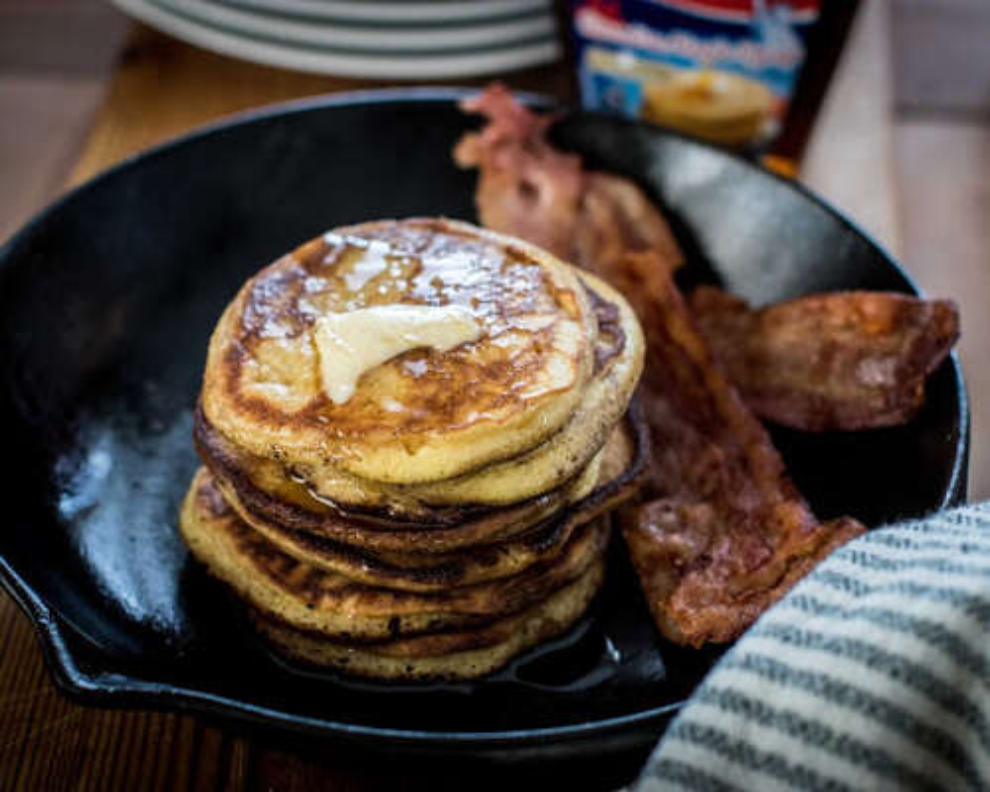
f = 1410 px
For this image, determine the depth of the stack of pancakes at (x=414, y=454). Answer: 0.322 m
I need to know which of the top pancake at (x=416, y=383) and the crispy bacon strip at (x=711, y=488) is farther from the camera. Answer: the crispy bacon strip
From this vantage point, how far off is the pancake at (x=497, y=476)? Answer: 0.333 m
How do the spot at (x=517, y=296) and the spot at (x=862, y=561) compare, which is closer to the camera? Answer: the spot at (x=862, y=561)
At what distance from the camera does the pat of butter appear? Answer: 0.340 m
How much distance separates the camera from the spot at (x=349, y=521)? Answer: 0.335 m
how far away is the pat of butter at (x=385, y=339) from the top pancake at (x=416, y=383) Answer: 0.013 m
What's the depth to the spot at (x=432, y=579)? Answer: 0.345 m
